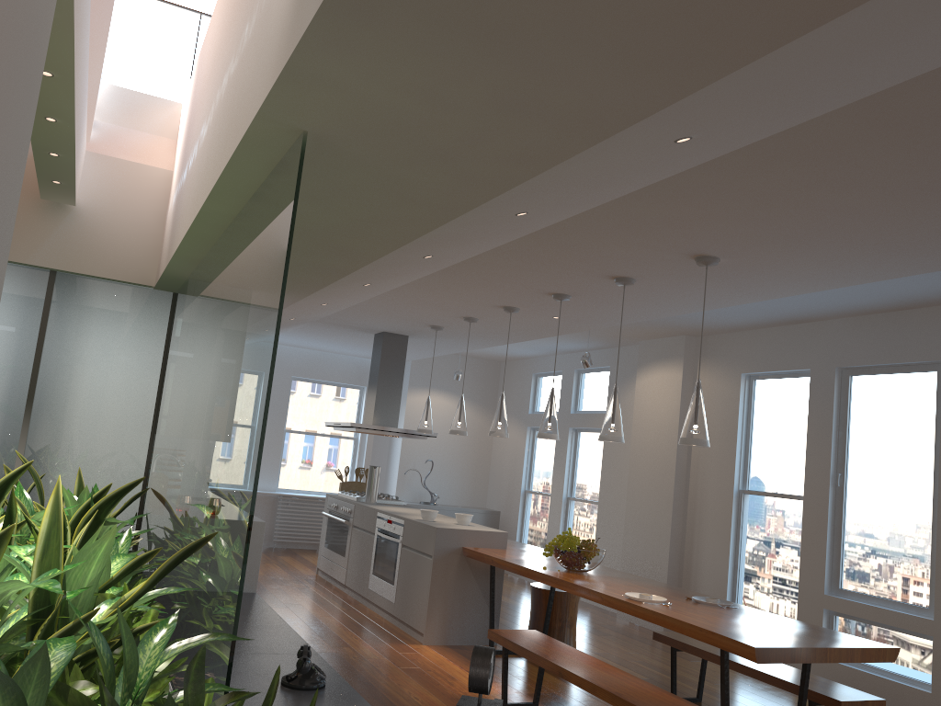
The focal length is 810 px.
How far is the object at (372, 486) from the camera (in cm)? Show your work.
Endpoints: (375, 465), (370, 503)
True size ≈ 36.7 cm
Apparent size = √((375 − 370)² + (503 − 465)²) = 38 px
Depth = focal length × true size / apparent size = 810 × 36.7 / 38 = 782.3 cm
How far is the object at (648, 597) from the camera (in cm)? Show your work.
Endpoints: (624, 594), (667, 601)
True size ≈ 23.8 cm
Apparent size = √((667 − 624)² + (601 − 594)²) = 44 px
Depth = focal length × true size / apparent size = 810 × 23.8 / 44 = 438.1 cm
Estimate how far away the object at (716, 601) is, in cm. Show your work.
Endpoints: (690, 597), (735, 606)
True size ≈ 25.3 cm
Apparent size = √((735 − 690)² + (606 − 597)²) = 46 px
Depth = focal length × true size / apparent size = 810 × 25.3 / 46 = 445.5 cm
